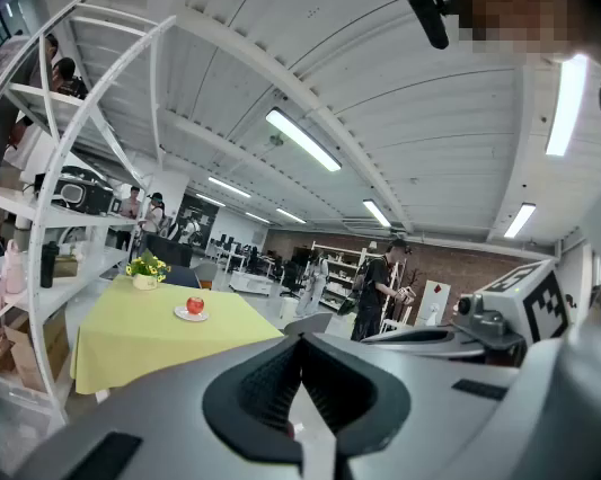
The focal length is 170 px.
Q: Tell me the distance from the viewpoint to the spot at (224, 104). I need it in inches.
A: 80.8in.
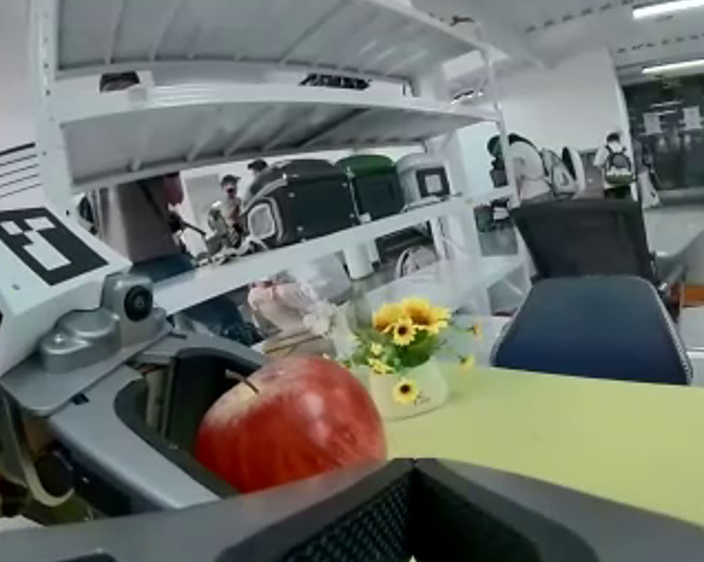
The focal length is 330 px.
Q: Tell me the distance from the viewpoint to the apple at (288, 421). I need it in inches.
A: 4.8in.
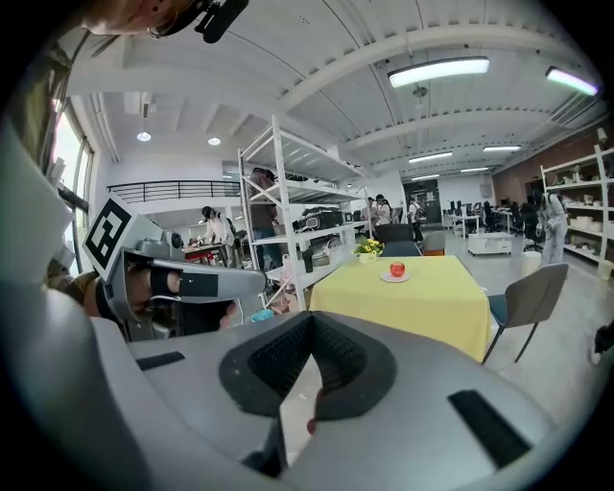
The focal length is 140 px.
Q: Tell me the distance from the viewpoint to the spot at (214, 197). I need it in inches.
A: 228.4in.
